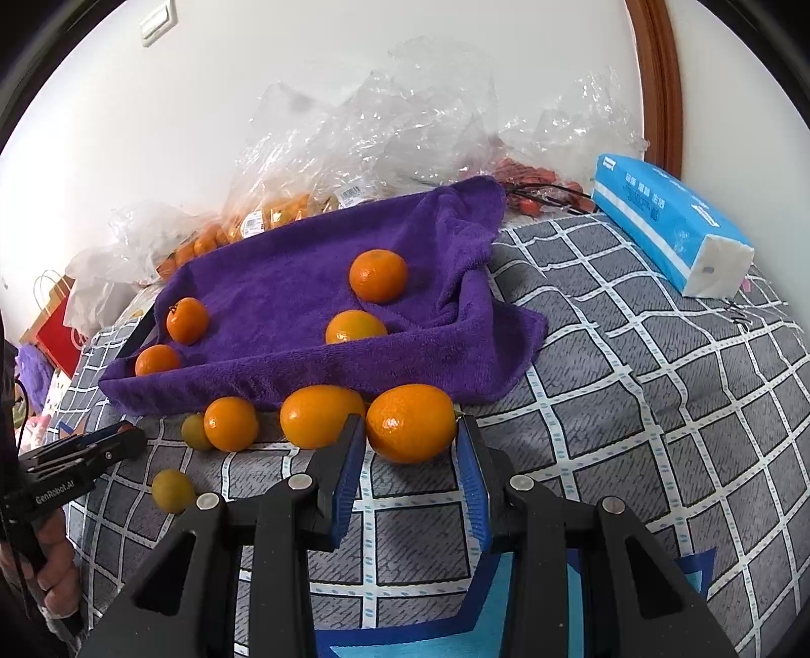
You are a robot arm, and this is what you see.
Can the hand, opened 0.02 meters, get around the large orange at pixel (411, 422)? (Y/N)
N
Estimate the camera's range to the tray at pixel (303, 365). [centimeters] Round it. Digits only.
15
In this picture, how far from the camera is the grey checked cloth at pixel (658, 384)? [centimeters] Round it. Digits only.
12
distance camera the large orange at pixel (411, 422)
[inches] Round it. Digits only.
4
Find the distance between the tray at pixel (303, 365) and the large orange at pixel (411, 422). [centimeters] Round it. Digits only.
7
